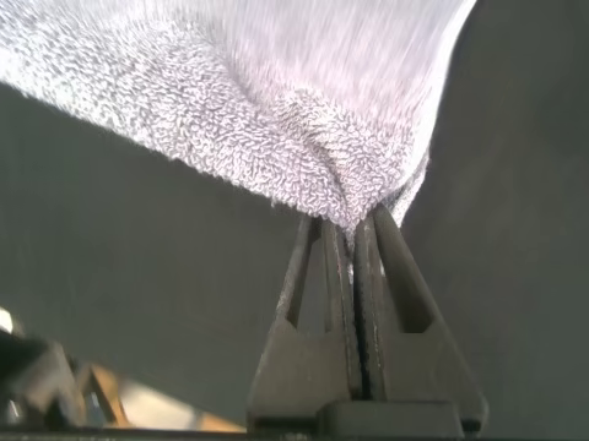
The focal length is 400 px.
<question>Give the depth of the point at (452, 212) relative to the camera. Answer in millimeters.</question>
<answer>about 235 millimeters</answer>
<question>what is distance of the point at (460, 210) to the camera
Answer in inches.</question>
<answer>about 9.3 inches</answer>
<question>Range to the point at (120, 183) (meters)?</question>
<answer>about 0.237 meters</answer>
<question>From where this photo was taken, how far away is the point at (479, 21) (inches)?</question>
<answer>about 8.2 inches</answer>
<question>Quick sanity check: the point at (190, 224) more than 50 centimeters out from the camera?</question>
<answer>no</answer>
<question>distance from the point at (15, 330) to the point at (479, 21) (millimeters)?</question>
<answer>about 336 millimeters</answer>
